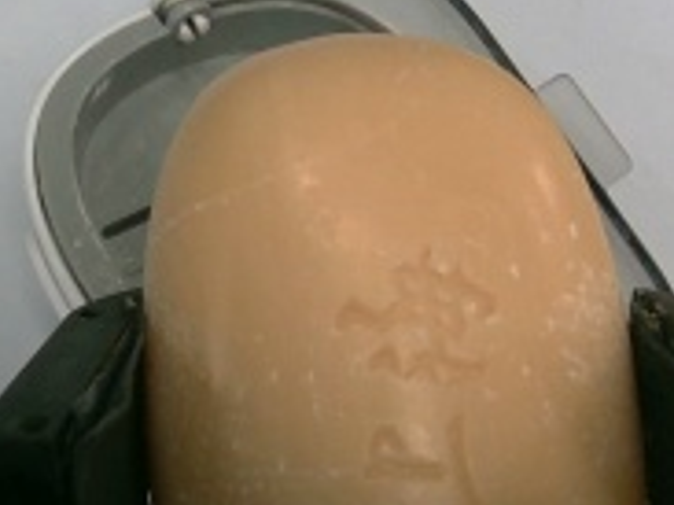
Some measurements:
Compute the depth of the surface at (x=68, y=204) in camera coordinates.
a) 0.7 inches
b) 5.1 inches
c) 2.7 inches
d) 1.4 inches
b
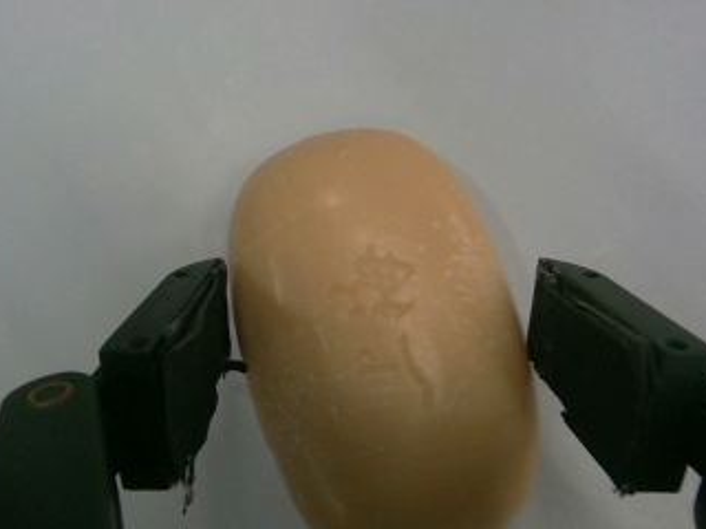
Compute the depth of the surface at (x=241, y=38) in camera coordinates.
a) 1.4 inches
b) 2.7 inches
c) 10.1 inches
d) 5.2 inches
d
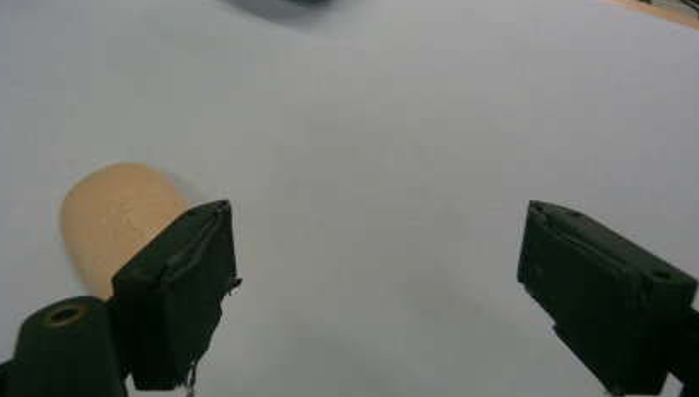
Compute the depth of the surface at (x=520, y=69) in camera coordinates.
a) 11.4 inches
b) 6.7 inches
a
